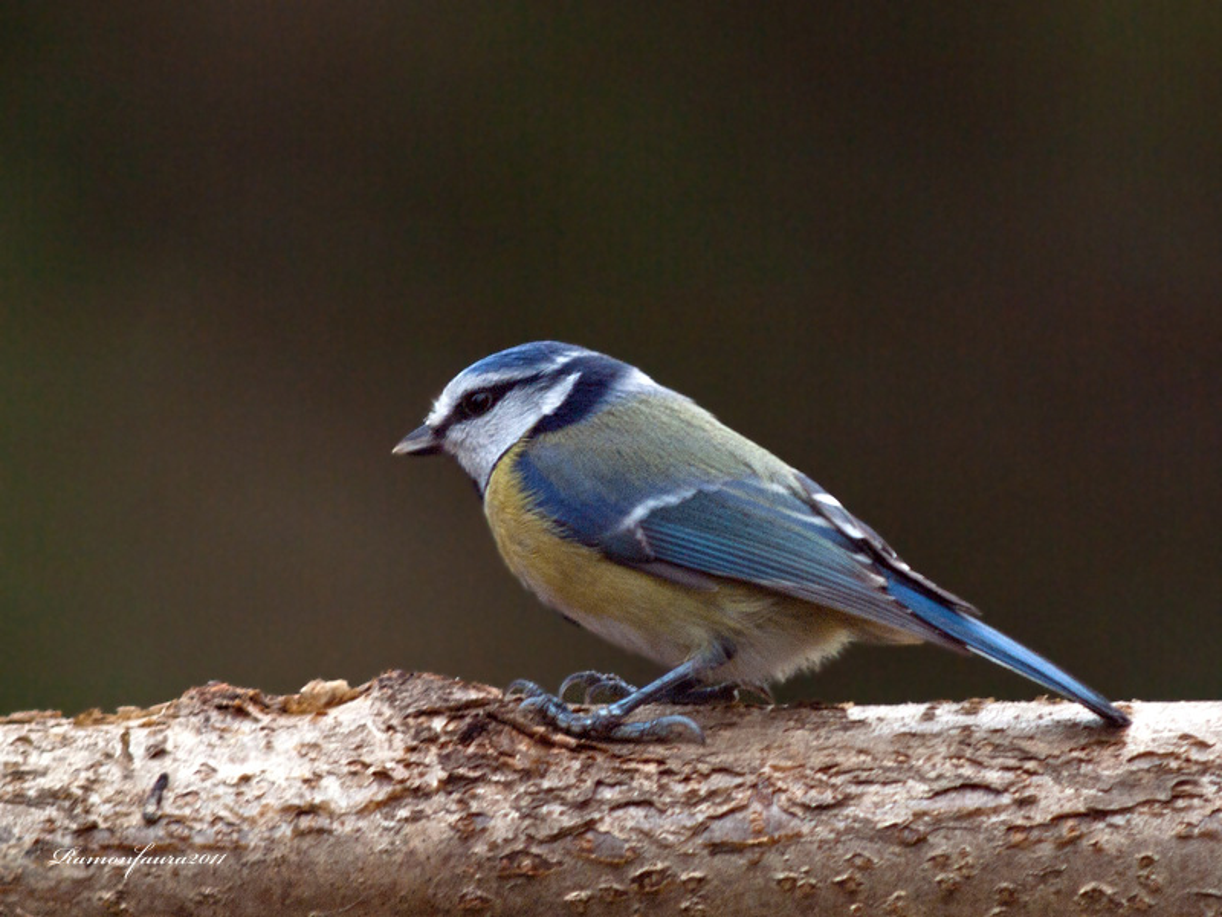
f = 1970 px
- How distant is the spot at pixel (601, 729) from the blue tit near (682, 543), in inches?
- It's about 1 in.
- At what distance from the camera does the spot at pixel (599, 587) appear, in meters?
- Close to 0.27 m.
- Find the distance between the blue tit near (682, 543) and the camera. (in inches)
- I'd say 10 in.
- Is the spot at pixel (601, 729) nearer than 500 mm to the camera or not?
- yes
